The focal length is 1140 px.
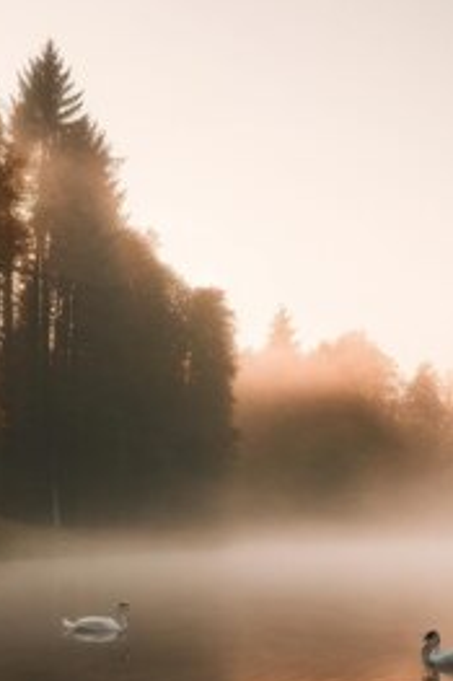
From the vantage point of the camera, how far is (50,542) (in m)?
56.4

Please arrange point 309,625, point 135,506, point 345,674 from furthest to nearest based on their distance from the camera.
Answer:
point 135,506, point 309,625, point 345,674

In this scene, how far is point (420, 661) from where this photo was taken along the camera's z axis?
24771mm

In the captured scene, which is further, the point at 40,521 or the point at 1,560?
the point at 40,521

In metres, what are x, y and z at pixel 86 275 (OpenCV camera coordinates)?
(-7.75, -3.46, 65.46)

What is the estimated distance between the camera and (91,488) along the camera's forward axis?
66082mm

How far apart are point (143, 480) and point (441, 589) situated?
28.3 m

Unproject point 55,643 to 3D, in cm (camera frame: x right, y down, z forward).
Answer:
(-404, 714, 2647)

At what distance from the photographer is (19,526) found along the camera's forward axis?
55065 millimetres

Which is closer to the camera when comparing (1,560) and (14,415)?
(1,560)

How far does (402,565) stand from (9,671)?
4291cm

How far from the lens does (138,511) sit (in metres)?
70.3

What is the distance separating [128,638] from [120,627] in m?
1.25

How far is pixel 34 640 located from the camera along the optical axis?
26.8 meters

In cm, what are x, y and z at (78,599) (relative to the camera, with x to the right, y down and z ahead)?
(-480, 840, 3655)

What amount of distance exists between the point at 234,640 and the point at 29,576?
18.9m

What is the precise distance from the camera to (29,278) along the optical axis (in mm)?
62821

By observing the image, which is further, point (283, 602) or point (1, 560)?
point (1, 560)

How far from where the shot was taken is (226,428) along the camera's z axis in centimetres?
7826

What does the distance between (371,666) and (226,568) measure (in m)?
32.3

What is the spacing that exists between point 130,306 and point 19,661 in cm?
4594

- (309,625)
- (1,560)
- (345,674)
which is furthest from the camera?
(1,560)

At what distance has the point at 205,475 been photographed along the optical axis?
76321mm
